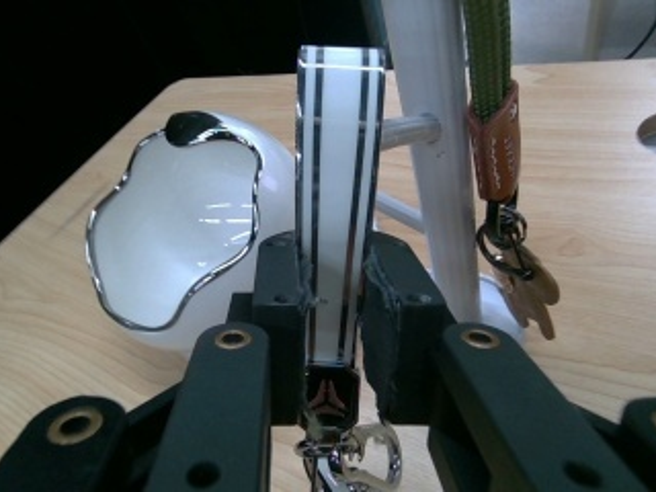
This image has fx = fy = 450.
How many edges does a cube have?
12 edges
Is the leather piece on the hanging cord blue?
No, it's brown.
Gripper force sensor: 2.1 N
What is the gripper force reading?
2.1 N
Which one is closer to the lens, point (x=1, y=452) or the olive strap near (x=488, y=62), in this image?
olive strap near (x=488, y=62)
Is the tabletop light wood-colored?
Yes, it is.
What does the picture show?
A dark gripper holds a white strap with dark stripes and a metal clasp over a wooden table, with a silver-rimmed white object and a green cord hanging near a pale metal stand.
